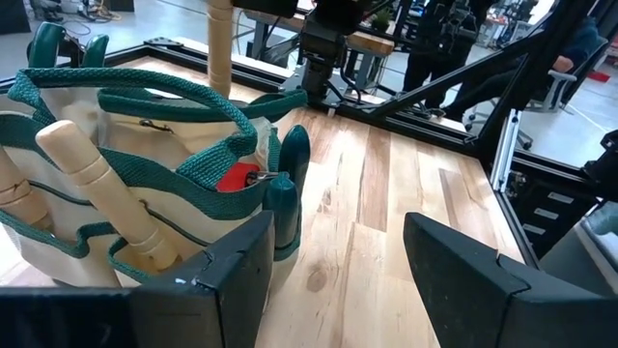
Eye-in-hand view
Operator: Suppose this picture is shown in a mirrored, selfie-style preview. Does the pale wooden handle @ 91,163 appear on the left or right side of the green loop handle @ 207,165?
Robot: right
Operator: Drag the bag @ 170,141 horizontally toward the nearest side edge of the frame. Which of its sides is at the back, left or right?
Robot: right
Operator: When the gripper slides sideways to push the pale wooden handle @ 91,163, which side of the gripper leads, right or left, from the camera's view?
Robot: left
